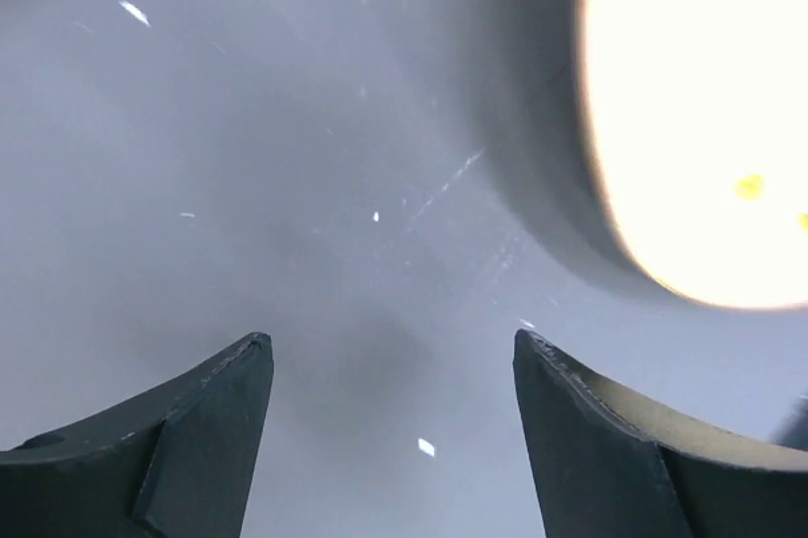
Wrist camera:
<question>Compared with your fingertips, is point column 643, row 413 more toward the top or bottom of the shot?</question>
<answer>Point column 643, row 413 is closer to the bottom edge than the fingertips.</answer>
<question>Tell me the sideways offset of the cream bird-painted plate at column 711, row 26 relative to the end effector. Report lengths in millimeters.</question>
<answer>Close to 128 millimeters right.</answer>
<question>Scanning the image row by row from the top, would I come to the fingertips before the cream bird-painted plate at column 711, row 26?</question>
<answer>No.</answer>
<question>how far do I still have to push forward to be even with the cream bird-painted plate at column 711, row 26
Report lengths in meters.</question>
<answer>Still 0.132 meters.</answer>
